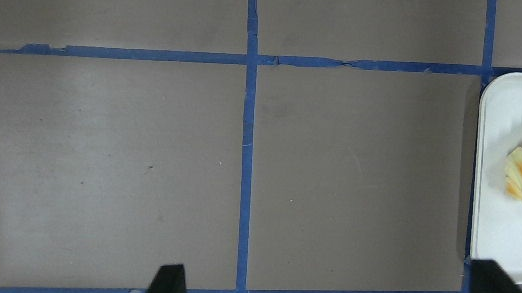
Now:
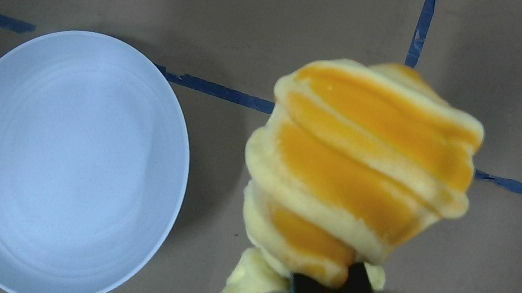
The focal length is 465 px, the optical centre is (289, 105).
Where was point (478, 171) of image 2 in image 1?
[333, 60]
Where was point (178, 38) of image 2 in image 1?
[52, 16]
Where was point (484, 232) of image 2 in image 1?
[352, 109]
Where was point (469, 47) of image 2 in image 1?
out of view
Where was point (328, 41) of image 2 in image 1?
out of view
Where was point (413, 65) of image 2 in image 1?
out of view
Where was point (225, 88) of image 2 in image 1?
[105, 48]
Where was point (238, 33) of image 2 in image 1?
out of view
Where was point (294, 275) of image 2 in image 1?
on the gripper
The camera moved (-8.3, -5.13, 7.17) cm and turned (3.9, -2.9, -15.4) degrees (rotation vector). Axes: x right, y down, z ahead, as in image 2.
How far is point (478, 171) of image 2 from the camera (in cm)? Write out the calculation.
Match in image 1: (333, 60)
Lens distortion: small
Corrected for the turn = (333, 60) rotated by (-3.9, 2.9, 15.4) degrees = (363, 108)
Parallax in x = 363 - 478 = -115 px
Pixels from centre = 363 - 289 = 74 px
Depth = (focal length * move right - pixels from centre * move ahead) / parallax = (465 * (-8.3) - 74 * 7.17) / (-115) = (-3859.5 - 530.58) / (-115) = -4390.08 / (-115) = 38.2 cm
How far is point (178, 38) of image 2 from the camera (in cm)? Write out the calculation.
Match in image 1: (52, 16)
Lens distortion: small
Corrected for the turn = (52, 16) rotated by (-3.9, 2.9, 15.4) degrees = (110, -5)
Parallax in x = 110 - 178 = -68 px
Pixels from centre = 110 - 289 = -179 px
Depth = (focal length * move right - pixels from centre * move ahead) / parallax = (465 * (-8.3) - (-179) * 7.17) / (-68) = (-3859.5 - (-1283.43)) / (-68) = -2576.07 / (-68) = 37.9 cm
